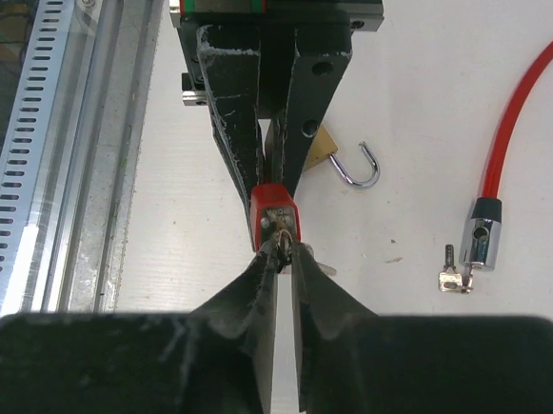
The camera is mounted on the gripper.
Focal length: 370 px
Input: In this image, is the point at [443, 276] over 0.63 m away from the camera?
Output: No.
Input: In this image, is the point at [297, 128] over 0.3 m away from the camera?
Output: No.
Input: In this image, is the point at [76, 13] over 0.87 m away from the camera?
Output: No.
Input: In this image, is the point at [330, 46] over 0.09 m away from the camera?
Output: Yes.
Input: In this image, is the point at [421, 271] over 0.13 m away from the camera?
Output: Yes.
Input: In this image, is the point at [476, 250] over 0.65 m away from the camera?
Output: No.
